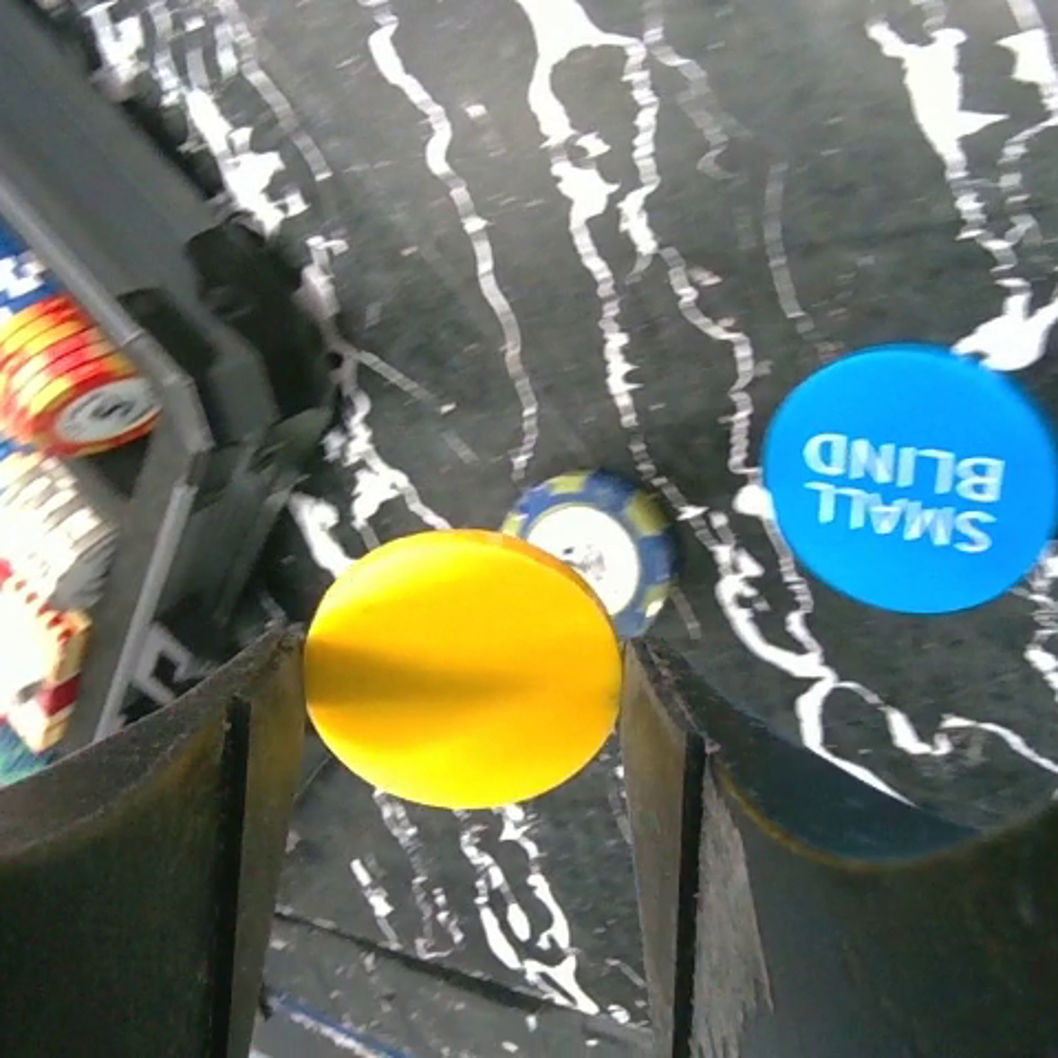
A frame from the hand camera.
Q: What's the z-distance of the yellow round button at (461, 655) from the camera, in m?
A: 0.145 m
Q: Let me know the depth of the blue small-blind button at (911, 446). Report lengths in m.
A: 0.162 m
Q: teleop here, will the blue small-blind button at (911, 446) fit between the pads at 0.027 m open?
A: no
